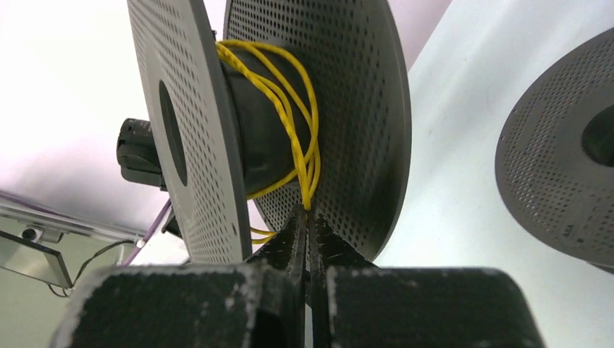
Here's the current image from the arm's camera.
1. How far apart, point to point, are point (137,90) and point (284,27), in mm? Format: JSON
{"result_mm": 567}
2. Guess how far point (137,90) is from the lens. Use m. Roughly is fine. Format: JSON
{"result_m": 0.62}
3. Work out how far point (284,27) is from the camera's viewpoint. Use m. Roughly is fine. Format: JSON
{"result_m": 0.16}
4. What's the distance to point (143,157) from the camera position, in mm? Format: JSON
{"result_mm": 327}
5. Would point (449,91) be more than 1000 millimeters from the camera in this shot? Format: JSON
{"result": false}
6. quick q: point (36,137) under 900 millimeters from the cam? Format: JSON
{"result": true}
